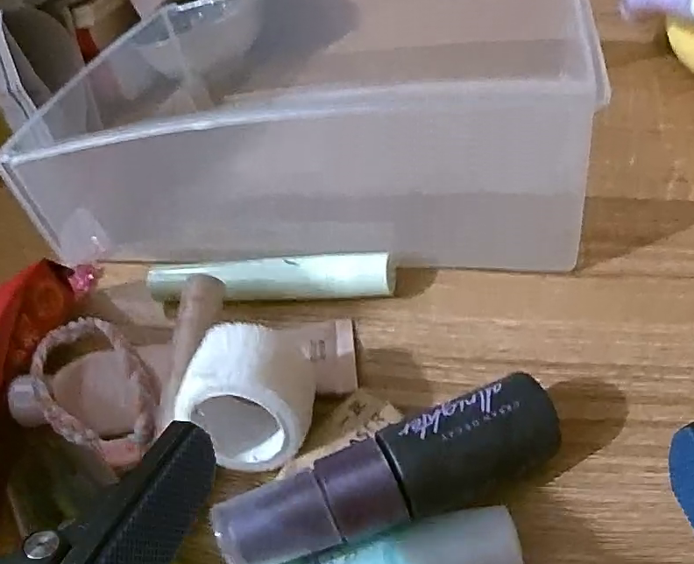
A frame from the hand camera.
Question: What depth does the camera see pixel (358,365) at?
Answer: 7.2 in

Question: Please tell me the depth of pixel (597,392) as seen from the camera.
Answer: 5.9 in

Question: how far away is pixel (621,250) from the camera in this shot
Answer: 7.2 in

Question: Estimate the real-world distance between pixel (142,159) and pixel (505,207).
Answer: 5.2 in

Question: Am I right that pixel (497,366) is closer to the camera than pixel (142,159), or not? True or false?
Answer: true

